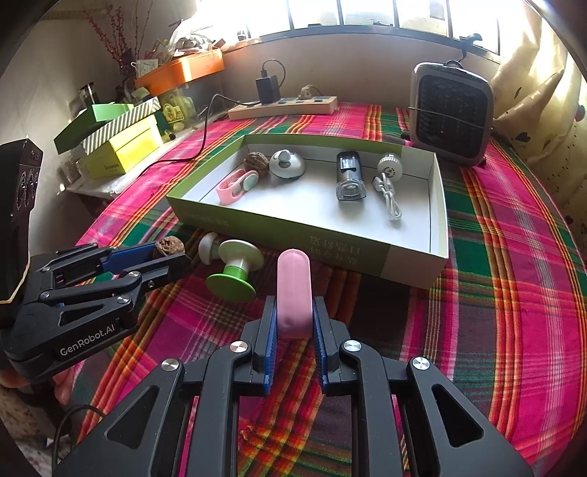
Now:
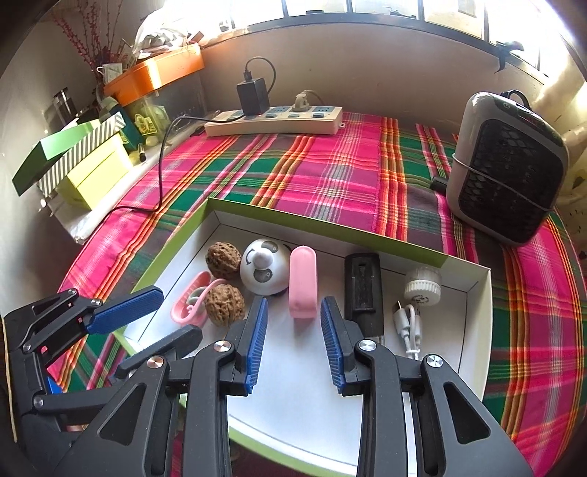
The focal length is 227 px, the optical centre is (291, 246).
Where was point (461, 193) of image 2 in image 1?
[416, 128]
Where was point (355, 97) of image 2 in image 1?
[348, 91]
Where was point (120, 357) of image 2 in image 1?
[159, 237]
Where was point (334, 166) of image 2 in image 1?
[330, 128]
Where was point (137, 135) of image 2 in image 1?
[164, 123]
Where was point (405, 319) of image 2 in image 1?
[379, 180]
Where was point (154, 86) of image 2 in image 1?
[186, 79]
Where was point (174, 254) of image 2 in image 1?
[220, 163]
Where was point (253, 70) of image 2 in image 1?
[268, 69]
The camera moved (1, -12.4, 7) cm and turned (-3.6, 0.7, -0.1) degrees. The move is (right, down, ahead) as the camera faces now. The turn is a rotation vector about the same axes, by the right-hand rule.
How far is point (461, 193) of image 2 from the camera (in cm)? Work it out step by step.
In image 1: (416, 128)
Lens distortion: too large to triangulate
Estimated depth ~ 15.8 cm
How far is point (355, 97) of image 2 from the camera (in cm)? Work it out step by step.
In image 1: (348, 91)
Lens distortion: too large to triangulate
Estimated depth ~ 38.1 cm
